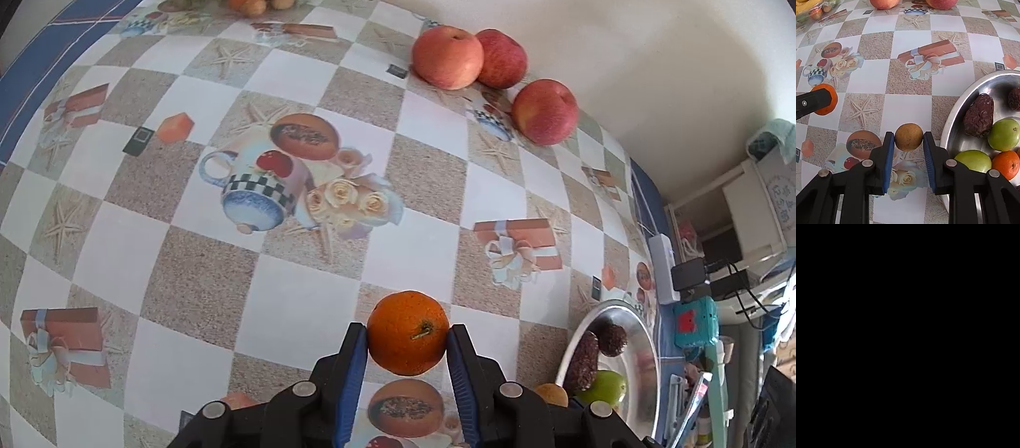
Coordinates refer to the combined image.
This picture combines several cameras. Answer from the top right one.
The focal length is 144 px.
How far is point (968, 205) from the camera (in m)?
0.045
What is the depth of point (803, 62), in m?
0.249
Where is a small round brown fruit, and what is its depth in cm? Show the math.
Location: (908, 137)
Edge pixels: (908, 123), (908, 151)
Size in pixels = 151 - 123 = 28 px
Real size ≈ 2.4 cm
Distance from the camera = focal length × real size / size in pixels = 144 × 2.4 / 28 = 12.3 cm
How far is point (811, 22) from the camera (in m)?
0.315
